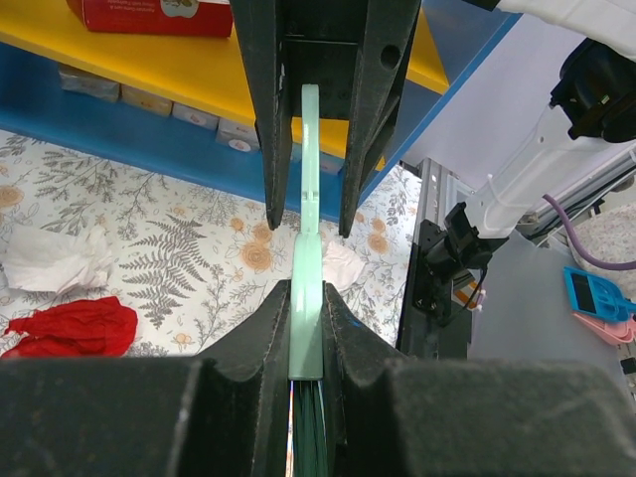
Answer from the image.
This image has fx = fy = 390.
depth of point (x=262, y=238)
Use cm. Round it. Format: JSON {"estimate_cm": 56}
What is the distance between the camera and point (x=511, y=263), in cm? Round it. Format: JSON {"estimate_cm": 80}
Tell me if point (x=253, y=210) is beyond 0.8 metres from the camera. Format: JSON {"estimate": false}
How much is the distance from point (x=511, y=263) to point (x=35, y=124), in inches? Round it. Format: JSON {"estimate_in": 33}
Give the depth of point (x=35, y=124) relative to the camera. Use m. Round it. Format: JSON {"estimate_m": 0.50}
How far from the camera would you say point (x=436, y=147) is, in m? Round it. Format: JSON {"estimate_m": 0.84}
